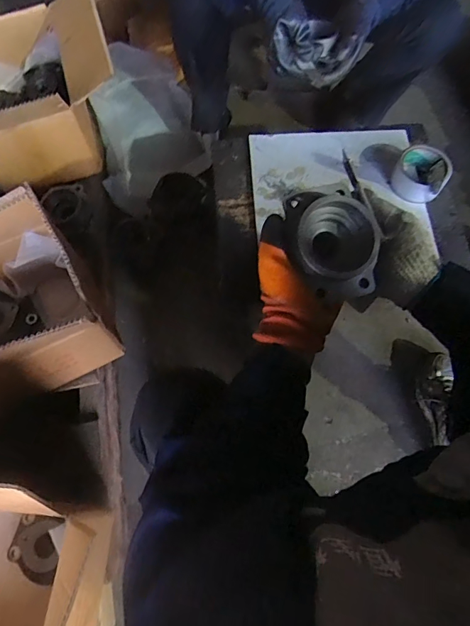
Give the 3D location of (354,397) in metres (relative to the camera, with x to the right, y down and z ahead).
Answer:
(0.261, 0.183, 0.934)

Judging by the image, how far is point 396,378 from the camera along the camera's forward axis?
0.93 meters

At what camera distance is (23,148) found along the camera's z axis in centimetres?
85.3

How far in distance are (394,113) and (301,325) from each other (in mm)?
1330

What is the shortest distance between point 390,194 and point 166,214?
474 mm

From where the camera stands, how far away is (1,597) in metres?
0.67

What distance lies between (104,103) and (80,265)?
1.739ft

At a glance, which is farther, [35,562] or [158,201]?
[158,201]

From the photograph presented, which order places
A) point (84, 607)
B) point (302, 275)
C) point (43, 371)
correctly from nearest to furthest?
point (302, 275) < point (84, 607) < point (43, 371)

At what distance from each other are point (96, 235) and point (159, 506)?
72.3 cm

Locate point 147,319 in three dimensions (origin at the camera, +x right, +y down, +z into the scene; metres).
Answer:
(-0.207, 0.016, 1.011)

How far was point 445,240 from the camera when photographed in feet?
2.47

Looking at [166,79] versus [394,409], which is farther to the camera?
[166,79]

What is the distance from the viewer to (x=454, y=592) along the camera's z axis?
0.592ft

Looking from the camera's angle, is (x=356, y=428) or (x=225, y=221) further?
(x=356, y=428)

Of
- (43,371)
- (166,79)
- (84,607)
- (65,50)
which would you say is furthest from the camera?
(166,79)

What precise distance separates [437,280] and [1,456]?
717mm

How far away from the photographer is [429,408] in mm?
862

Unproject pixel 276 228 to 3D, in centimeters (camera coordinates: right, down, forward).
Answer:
(4.3, -8.6, 43.9)

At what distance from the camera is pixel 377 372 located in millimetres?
942

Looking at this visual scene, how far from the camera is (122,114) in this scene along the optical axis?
1119 millimetres

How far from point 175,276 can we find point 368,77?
2.101ft

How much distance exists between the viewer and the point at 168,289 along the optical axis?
1.00 m
